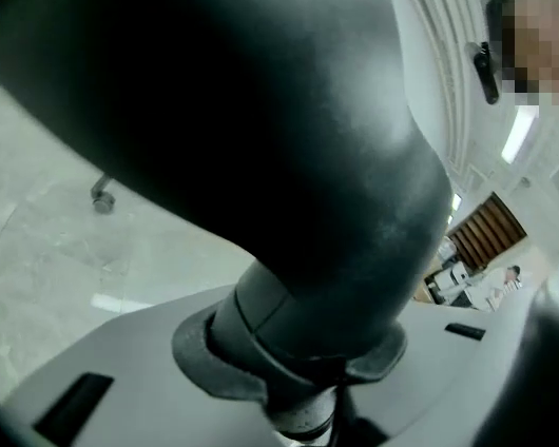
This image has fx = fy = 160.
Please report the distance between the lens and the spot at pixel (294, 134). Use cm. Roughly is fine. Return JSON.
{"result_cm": 8}
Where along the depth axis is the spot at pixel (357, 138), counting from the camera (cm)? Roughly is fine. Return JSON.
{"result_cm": 8}
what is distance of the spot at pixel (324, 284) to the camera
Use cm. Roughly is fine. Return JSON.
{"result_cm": 10}
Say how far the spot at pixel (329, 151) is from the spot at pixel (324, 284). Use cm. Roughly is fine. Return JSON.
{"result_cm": 8}
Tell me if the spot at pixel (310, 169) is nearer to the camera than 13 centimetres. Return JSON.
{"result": true}
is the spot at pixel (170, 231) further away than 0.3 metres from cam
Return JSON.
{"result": true}
